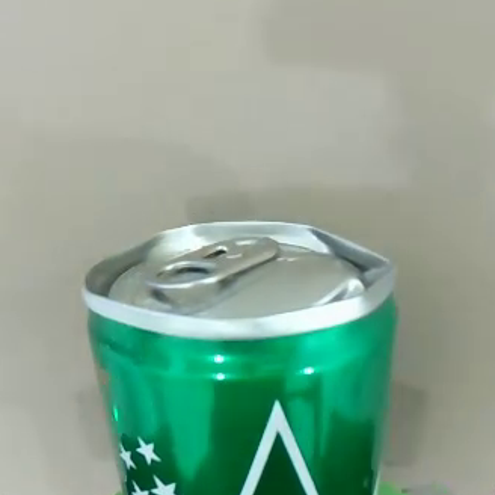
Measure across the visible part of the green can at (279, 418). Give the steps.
Actual span ≈ 4.6 cm
Endpoints: (111, 431), (387, 411)
Span in the image = √((387 − 111)² + (431 − 411)²) = 277 px
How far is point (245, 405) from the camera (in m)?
0.077
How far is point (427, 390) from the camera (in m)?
0.132
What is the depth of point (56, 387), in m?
0.172
